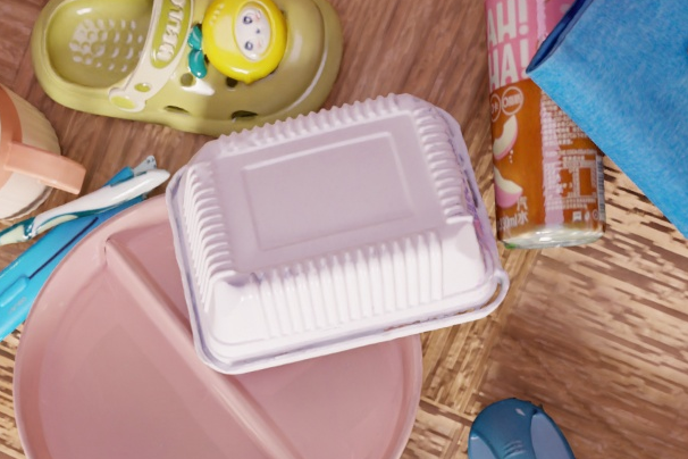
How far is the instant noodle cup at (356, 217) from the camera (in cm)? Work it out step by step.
Opposite edges: (177, 265), (480, 193)
True span: about 16.8 cm
Apparent span = sqrt((480 - 177)^2 + (265 - 193)^2) = 311 px
Focal length: about 1040 px
Distance from the camera = focal length * true span / apparent span = 1040 * 16.8 / 311 = 56.2 cm
